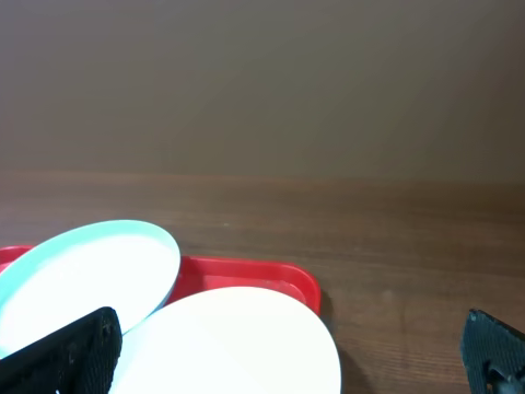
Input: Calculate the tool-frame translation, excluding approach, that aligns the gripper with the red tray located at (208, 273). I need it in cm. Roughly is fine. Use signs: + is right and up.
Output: -9, -17
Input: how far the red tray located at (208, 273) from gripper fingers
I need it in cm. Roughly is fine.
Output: 31
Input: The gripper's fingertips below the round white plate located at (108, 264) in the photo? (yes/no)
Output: yes
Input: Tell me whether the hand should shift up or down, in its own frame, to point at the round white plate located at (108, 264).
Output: down
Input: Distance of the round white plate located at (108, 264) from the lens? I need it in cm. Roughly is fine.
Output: 40
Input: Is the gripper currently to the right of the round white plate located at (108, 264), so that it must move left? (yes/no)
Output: yes
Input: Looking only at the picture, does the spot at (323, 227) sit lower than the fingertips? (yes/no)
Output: no
